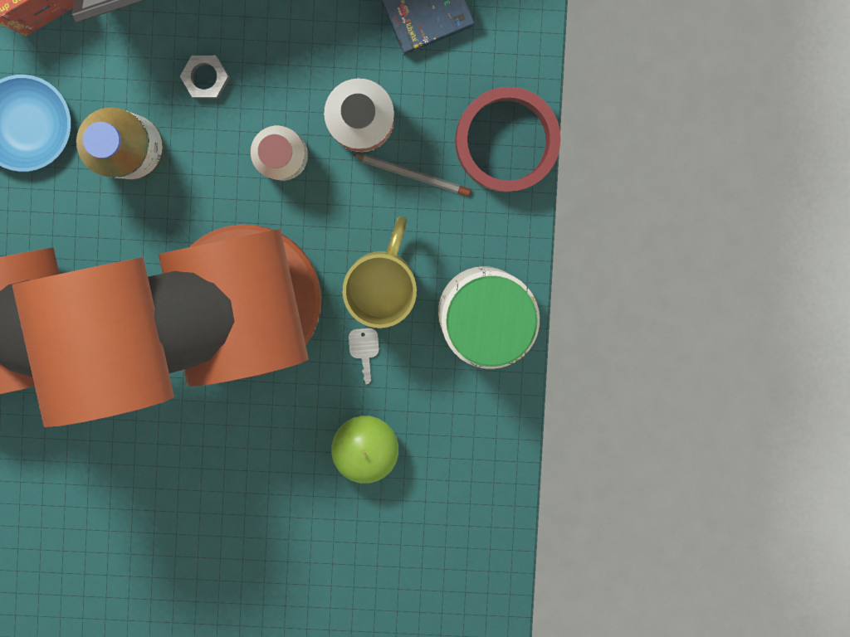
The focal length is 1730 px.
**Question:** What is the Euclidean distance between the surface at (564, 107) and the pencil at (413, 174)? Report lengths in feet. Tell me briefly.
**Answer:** My estimate is 2.5 feet.

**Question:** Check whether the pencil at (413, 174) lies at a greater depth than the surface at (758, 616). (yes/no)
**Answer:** No.

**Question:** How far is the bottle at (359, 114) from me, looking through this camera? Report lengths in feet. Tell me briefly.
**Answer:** Roughly 4.9 feet.

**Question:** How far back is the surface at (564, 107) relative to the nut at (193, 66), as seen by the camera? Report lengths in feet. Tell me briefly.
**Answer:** About 2.5 feet.

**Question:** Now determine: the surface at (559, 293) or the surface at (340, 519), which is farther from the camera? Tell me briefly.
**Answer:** Farther: the surface at (559, 293)

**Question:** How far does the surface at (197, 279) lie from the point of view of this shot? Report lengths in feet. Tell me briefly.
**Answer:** 4.8 feet from the camera.

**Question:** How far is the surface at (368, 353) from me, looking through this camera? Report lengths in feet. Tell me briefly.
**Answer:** Estimated at 5.4 feet.

